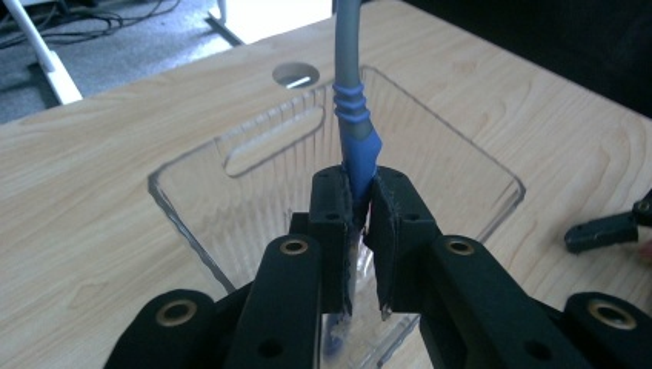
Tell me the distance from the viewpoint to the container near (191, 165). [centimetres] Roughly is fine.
It's roughly 11 centimetres from the lens.

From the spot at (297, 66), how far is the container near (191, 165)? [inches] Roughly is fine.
I'd say 11 inches.

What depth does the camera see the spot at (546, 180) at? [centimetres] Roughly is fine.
The spot at (546, 180) sits about 28 centimetres away.

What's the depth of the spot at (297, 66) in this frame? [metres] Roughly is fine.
Depth: 0.37 metres.

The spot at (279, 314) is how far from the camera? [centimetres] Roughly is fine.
Its depth is about 5 centimetres.

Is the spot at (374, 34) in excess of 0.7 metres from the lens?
No.

